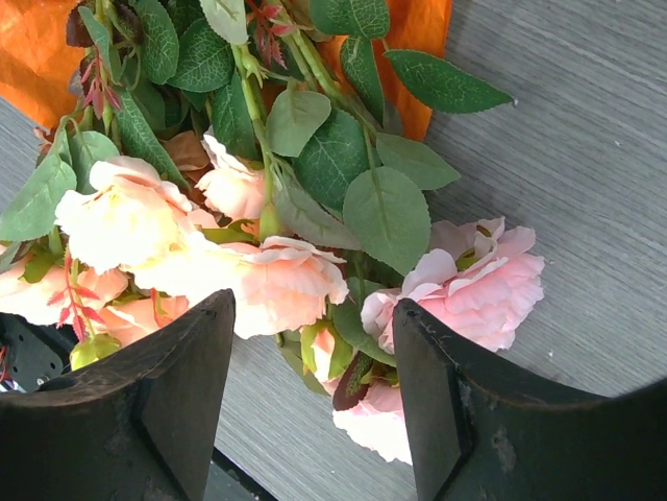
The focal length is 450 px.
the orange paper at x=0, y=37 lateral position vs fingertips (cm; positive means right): -16.6
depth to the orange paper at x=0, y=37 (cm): 23.5
